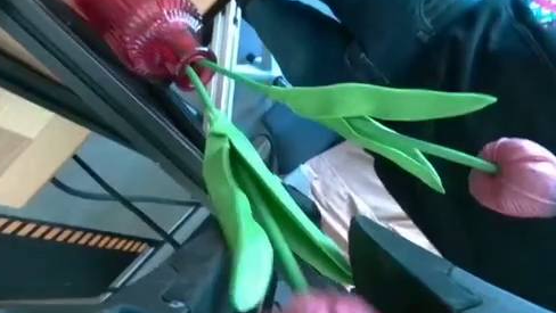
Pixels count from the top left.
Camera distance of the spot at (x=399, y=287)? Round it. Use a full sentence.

The distance between the lens and the spot at (x=399, y=287) is 7 cm.

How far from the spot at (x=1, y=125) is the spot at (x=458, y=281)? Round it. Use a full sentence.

The actual distance between the spot at (x=458, y=281) and the spot at (x=1, y=125) is close to 32 cm.

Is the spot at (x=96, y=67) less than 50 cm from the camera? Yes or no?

yes

